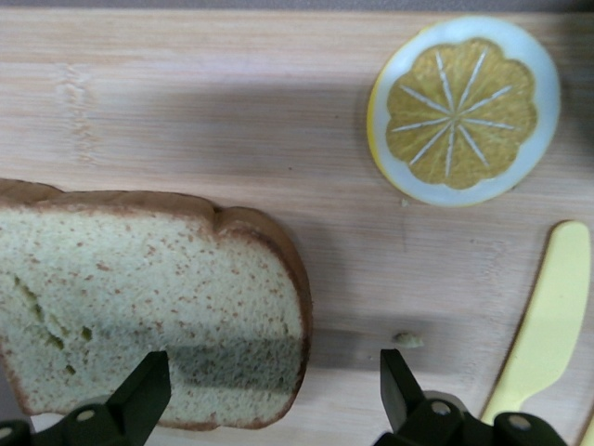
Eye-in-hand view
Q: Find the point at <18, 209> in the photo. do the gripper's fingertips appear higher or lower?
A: lower
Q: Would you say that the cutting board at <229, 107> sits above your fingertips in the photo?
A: yes
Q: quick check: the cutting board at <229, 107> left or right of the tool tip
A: left
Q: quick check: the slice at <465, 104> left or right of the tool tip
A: right
